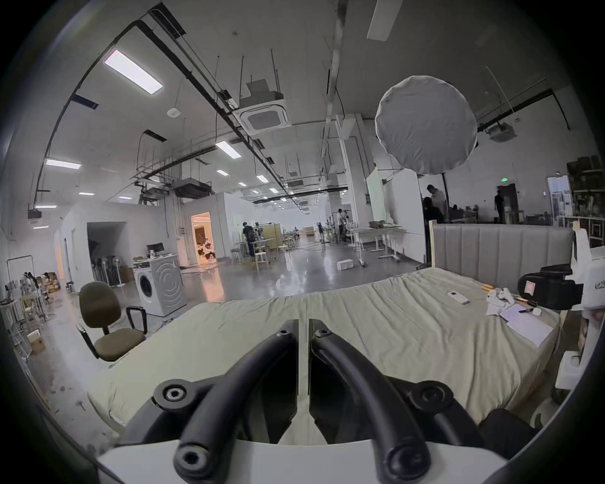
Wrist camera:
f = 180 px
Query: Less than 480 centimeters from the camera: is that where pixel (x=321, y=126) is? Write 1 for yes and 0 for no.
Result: 0
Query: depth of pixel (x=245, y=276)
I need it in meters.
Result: I'd say 4.31 meters.
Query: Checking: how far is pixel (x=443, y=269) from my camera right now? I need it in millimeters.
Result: Close to 1092 millimeters.
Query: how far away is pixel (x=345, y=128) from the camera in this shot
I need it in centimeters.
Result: It's roughly 417 centimeters from the lens.
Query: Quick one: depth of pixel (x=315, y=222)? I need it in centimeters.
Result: The camera is 795 centimeters from pixel (x=315, y=222).
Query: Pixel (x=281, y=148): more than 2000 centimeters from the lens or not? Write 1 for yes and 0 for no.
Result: 0
